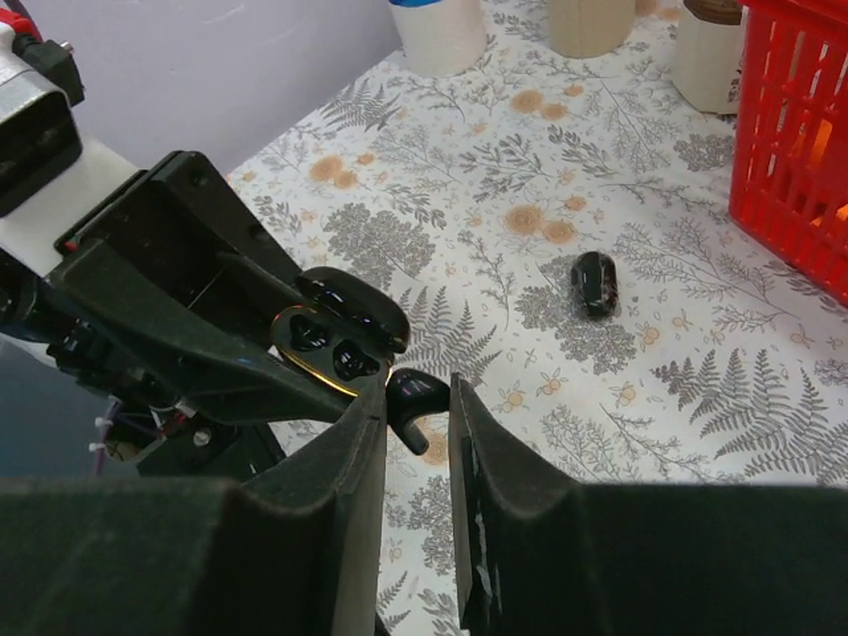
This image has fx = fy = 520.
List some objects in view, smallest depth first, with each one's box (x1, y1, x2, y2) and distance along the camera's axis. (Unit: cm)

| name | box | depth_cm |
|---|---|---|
| black glossy oval object | [295, 266, 411, 354] | 20.0 |
| red plastic basket | [730, 0, 848, 305] | 38.1 |
| black glossy oval object | [571, 252, 619, 318] | 46.2 |
| white jar | [672, 0, 747, 114] | 50.3 |
| beige container | [547, 0, 636, 58] | 61.4 |
| white jar | [390, 0, 488, 77] | 65.3 |

